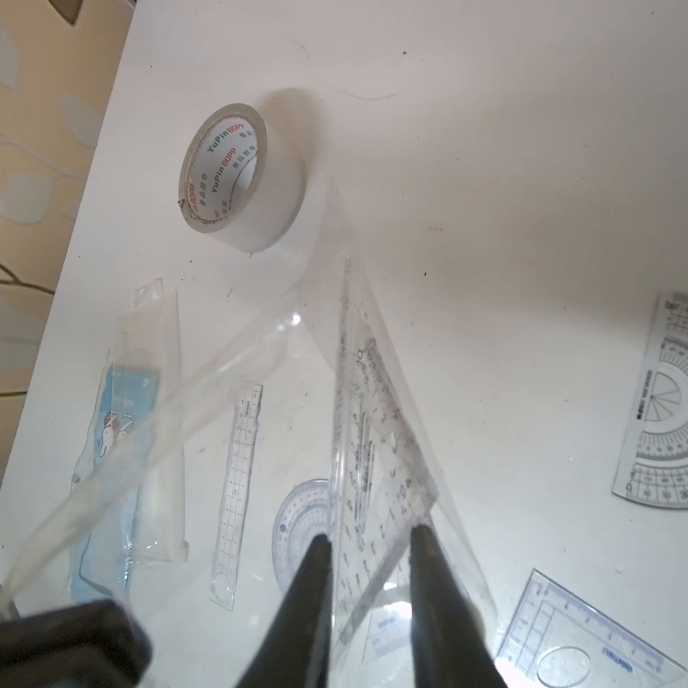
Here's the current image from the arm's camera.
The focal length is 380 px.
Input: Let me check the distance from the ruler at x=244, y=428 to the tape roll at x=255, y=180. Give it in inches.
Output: 7.0 in
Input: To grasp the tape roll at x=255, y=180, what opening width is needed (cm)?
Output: 10.3 cm
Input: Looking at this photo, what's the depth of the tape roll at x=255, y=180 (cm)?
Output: 27.6 cm
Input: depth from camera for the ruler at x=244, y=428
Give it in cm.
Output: 31.1 cm
